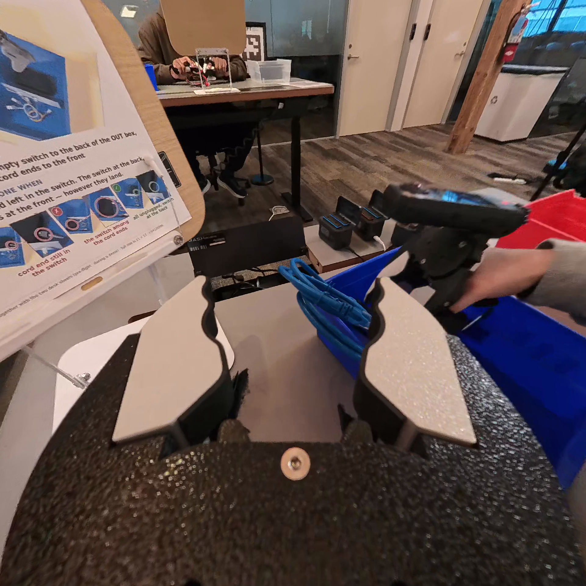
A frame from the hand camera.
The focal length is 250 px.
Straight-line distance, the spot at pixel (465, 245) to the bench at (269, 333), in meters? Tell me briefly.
Between the spot at pixel (465, 245) and the bench at (269, 333), the distance is 0.285 meters.
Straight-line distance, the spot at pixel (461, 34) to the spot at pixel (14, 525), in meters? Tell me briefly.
Between the spot at pixel (461, 34) and the spot at pixel (14, 525), the distance is 5.724 meters.
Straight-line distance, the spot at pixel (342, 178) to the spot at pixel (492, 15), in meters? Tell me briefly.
Between the spot at pixel (342, 178) and the spot at pixel (492, 15), the distance is 3.714 meters.
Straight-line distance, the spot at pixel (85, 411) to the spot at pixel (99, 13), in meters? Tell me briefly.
Between the spot at pixel (85, 411) and the spot at pixel (99, 13), the distance is 0.347 meters.
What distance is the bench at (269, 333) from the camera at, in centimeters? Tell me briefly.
In this image, the depth of the bench at (269, 333) is roughly 40.1 centimeters.
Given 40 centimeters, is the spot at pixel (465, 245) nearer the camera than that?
Yep
